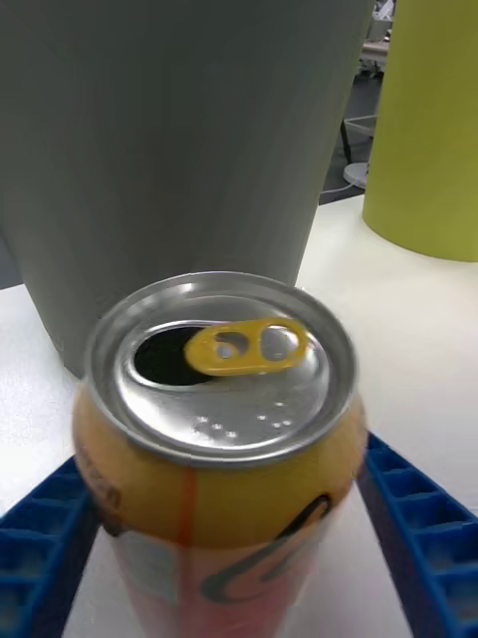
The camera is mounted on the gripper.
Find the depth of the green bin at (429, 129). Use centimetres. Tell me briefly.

Roughly 31.5 centimetres from the viewpoint.

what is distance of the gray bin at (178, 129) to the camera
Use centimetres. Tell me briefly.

12.4 centimetres from the camera.

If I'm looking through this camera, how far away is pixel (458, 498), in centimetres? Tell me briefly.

About 18.4 centimetres.

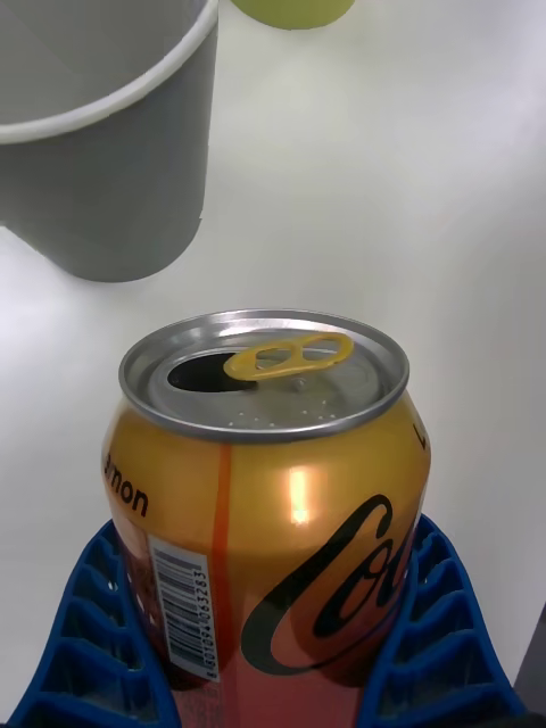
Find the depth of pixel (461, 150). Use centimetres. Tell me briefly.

Roughly 44.9 centimetres from the viewpoint.

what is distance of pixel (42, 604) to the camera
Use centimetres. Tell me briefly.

33.9 centimetres from the camera.

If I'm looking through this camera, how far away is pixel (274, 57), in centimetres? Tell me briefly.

About 45.1 centimetres.

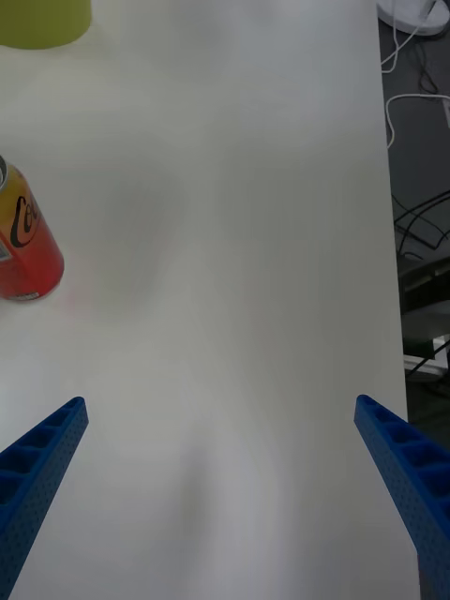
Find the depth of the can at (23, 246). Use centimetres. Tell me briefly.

Roughly 26.1 centimetres from the viewpoint.

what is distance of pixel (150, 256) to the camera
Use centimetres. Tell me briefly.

35.4 centimetres from the camera.

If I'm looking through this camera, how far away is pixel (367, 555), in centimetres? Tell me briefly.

About 26.2 centimetres.

